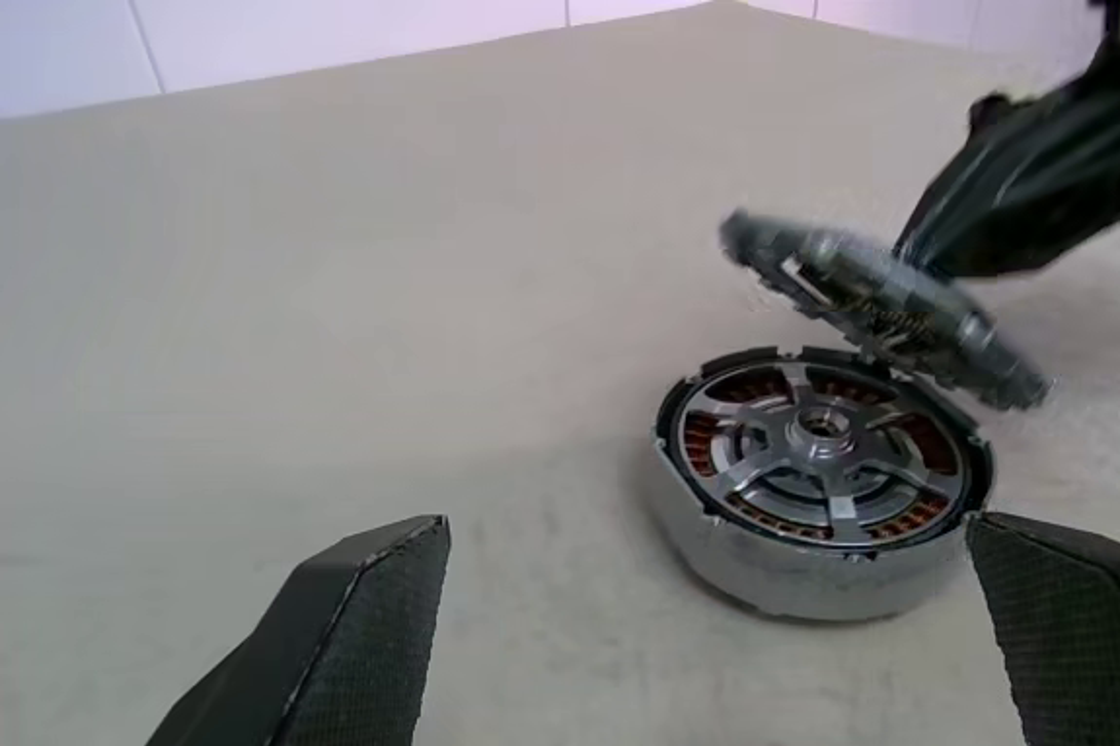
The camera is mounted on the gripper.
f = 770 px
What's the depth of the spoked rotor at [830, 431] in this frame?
19.0 cm

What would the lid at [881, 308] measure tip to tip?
8.2 cm

